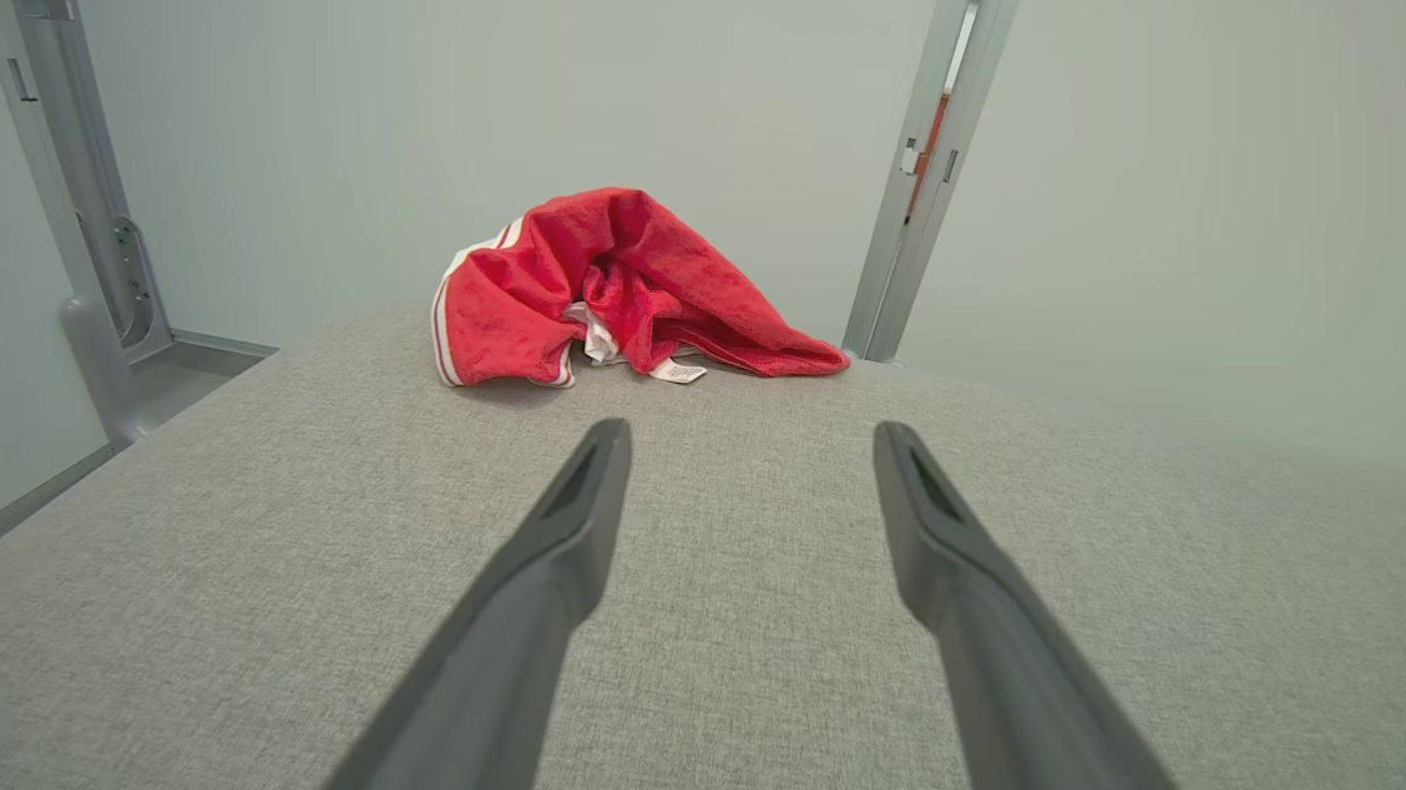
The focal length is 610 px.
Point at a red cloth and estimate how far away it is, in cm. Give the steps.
Position in the image: (597, 248)
Edge pixels: (633, 190), (641, 371)
Size in the image = sqrt((641 - 633)^2 + (371 - 190)^2) = 181 px
Actual size: about 10.8 cm
Distance from the camera = focal length * actual size / size in the image = 610 * 10.8 / 181 = 36.4 cm
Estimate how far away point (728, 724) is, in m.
0.201
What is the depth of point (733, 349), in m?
0.406
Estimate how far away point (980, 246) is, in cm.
71.3
